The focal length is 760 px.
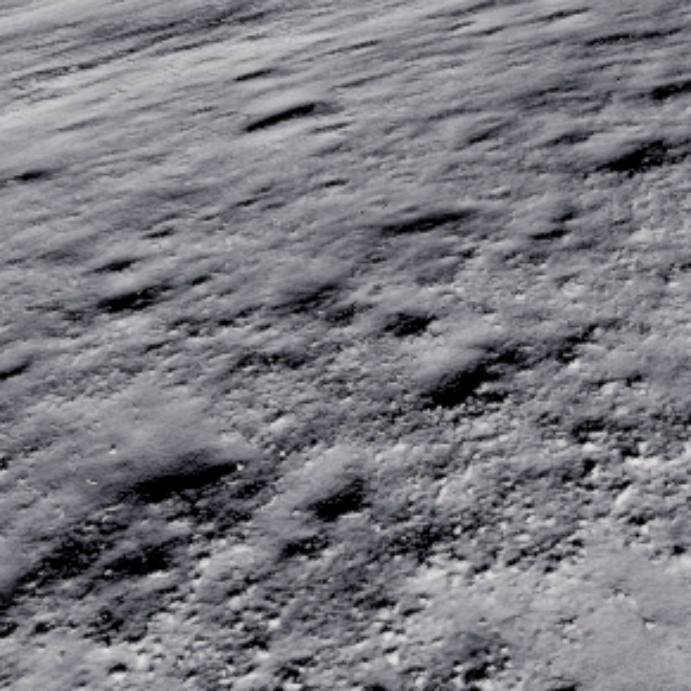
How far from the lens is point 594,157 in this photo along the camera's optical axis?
877 cm

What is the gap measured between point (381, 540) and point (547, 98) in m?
7.77

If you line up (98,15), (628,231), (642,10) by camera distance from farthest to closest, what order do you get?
(98,15) → (642,10) → (628,231)

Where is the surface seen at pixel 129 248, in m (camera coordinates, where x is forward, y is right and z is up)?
(9.47, -2.79, 1.28)

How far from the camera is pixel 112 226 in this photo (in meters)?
10.2

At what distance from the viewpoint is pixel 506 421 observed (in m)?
5.65

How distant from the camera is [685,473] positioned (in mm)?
4992

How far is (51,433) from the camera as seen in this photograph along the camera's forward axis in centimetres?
664

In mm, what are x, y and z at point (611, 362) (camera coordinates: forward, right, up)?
(5940, 1978, -81)

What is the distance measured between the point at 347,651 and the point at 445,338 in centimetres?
288

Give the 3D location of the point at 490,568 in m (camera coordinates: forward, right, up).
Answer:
(4.72, 0.82, -1.26)

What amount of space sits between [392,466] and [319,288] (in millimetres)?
2664

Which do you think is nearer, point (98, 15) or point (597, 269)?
point (597, 269)

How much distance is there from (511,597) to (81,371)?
4622 mm

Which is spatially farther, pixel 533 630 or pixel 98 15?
pixel 98 15

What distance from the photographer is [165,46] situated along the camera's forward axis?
18.9m

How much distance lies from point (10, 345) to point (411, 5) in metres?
12.8

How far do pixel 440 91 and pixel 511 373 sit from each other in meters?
7.19

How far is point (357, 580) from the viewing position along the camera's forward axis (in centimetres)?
482

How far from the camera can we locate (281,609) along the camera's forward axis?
4.77 meters

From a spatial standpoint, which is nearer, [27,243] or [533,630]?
[533,630]

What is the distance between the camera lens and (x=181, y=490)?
5.75 m

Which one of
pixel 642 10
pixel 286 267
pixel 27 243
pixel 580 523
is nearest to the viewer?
pixel 580 523
